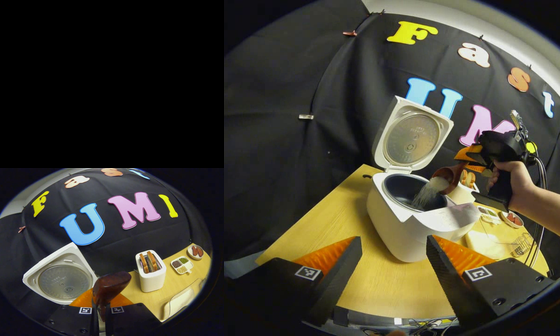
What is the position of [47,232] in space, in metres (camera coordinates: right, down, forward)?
(-0.590, -0.216, 0.477)

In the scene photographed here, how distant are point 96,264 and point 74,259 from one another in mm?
411

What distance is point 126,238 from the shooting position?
0.52 metres

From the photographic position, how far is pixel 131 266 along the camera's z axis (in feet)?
2.02

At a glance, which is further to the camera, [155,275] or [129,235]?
[129,235]

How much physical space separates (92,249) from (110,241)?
0.15 m

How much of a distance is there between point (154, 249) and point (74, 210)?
0.71m

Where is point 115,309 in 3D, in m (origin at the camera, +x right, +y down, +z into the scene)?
(0.008, 0.075, 0.062)

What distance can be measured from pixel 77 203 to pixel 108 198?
227 millimetres

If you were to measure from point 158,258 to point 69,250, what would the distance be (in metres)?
0.40

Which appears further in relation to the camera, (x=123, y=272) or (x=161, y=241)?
(x=161, y=241)

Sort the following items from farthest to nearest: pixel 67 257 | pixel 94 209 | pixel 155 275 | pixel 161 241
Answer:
pixel 161 241 > pixel 94 209 > pixel 155 275 > pixel 67 257

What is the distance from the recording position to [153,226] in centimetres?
48.8

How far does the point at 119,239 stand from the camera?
52.2 cm

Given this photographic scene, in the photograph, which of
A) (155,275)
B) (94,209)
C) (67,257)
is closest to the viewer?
(67,257)

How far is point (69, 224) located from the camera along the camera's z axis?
0.45 meters

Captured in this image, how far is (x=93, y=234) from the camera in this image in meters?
0.48

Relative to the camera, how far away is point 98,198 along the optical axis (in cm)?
39.4

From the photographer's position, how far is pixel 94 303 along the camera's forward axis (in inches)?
2.90

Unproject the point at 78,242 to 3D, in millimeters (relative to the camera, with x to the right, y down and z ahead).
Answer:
(-235, -81, 497)

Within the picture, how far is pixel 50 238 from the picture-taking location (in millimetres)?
499

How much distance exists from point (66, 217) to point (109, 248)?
1.396 feet

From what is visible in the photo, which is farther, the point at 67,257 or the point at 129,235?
the point at 129,235
